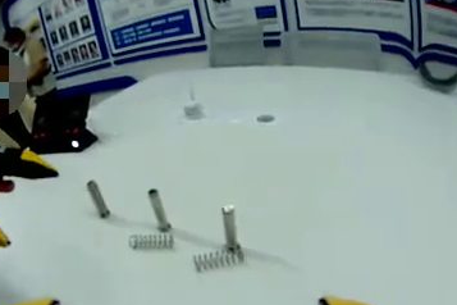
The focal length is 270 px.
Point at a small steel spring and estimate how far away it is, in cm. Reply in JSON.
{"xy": [218, 259], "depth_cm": 27.2}
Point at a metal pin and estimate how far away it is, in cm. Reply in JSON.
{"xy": [164, 227], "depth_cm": 32.4}
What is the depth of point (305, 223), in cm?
28.8
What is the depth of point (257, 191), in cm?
35.5
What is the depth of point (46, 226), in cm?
37.9
